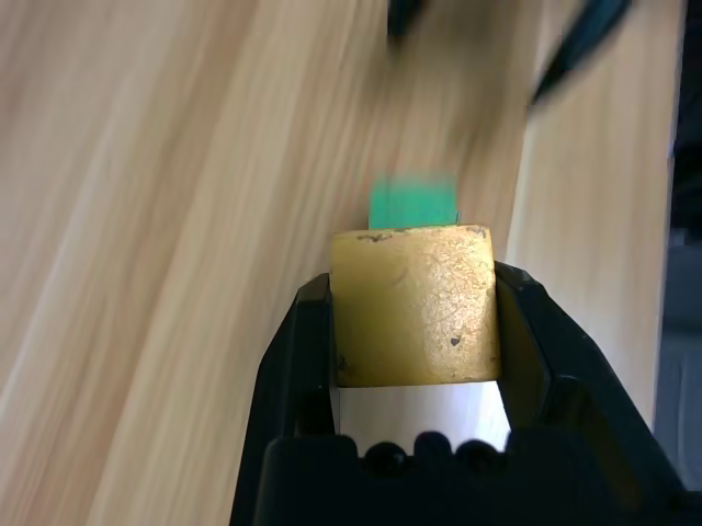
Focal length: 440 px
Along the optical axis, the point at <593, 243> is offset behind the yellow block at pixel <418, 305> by 15.5 cm.
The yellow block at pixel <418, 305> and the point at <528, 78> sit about 26.0 cm from each other.
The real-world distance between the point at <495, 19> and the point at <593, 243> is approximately 18.1 cm.
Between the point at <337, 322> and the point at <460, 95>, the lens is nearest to the point at <337, 322>.
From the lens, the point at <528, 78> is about 30.0 cm away.
